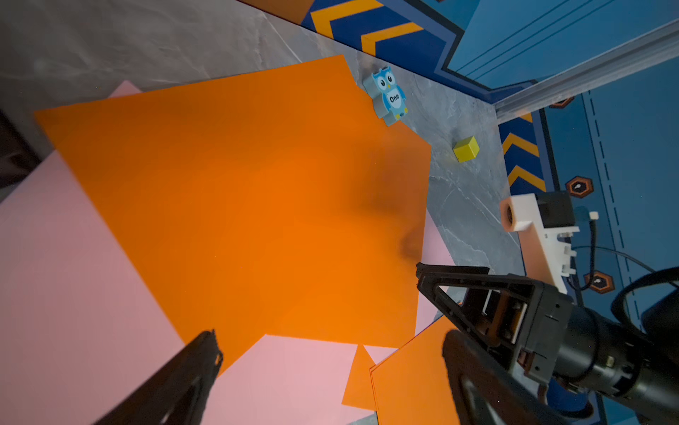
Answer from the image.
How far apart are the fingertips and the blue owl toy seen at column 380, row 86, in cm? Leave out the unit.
31.6
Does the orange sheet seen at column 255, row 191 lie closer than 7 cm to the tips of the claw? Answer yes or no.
no
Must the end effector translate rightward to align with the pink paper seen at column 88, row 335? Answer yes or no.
no
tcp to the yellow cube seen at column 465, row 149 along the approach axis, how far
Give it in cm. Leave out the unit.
36.8
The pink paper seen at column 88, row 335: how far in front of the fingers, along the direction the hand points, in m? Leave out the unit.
0.040
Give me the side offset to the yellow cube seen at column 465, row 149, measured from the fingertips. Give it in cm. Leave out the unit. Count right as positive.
24.3
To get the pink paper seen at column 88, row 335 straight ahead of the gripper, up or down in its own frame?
down
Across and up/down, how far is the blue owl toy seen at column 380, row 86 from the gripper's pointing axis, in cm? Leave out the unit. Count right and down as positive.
(6.7, -8.1)
